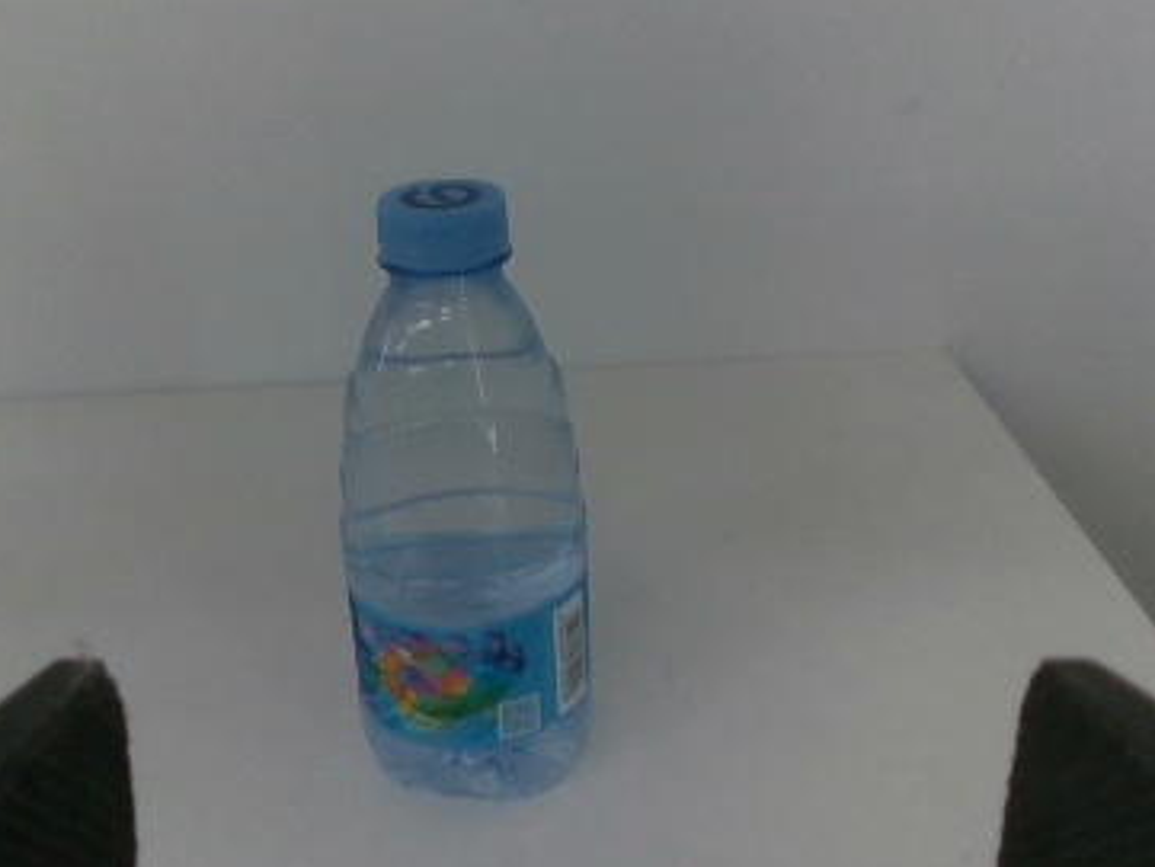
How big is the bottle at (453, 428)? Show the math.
Real span ≈ 16.6 cm
Opposite edges: (432, 184), (487, 796)
Apparent span = sqrt((487 - 432)^2 + (796 - 184)^2) = 614 px
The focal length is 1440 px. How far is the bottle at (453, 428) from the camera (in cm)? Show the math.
Depth = focal length * real span / apparent span = 1440 * 16.6 / 614 = 38.9 cm
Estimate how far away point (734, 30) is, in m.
0.60
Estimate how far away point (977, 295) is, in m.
0.66
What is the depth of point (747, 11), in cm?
59.9
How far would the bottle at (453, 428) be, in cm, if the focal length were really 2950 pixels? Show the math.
Depth = focal length * real span / apparent span = 2950 * 16.6 / 614 = 79.8 cm
